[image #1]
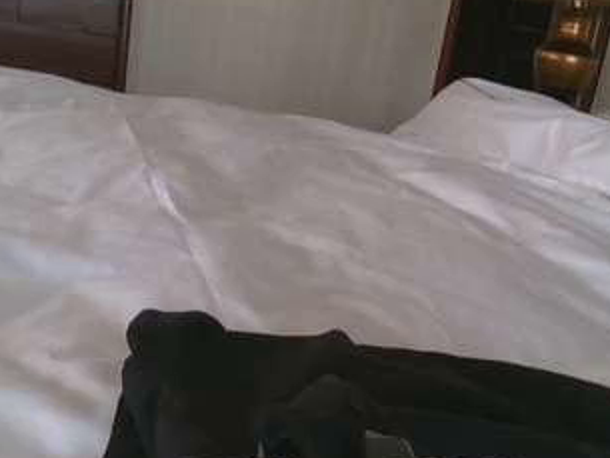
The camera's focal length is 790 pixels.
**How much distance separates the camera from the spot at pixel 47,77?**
1.50 m

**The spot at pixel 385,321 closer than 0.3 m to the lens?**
No

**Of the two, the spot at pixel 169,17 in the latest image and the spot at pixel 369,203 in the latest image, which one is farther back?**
The spot at pixel 169,17 in the latest image

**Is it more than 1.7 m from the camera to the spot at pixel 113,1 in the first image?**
Yes

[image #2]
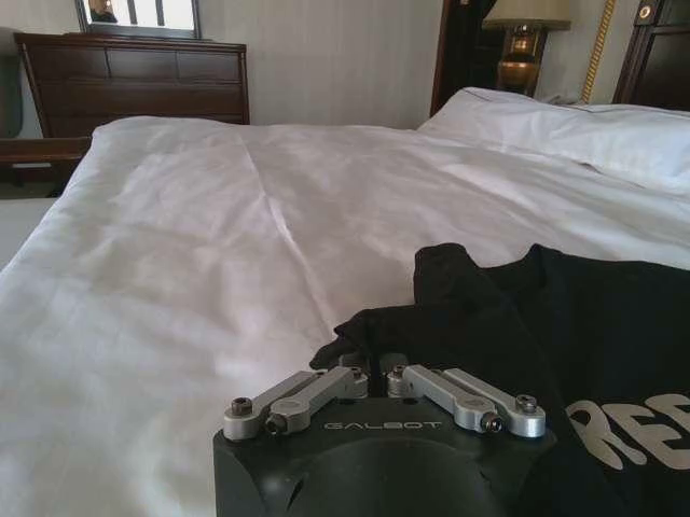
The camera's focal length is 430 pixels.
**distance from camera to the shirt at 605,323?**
0.37 m

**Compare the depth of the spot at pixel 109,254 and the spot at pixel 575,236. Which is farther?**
The spot at pixel 575,236

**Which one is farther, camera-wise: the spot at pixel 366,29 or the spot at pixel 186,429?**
The spot at pixel 366,29

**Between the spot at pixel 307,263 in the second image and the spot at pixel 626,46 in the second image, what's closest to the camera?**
The spot at pixel 307,263 in the second image

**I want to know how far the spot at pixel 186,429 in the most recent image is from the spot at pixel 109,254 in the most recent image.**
0.27 m

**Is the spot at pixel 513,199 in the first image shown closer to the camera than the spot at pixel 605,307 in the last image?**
No

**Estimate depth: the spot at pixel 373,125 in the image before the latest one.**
3.94 m

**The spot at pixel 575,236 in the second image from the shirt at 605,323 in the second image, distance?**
0.22 m

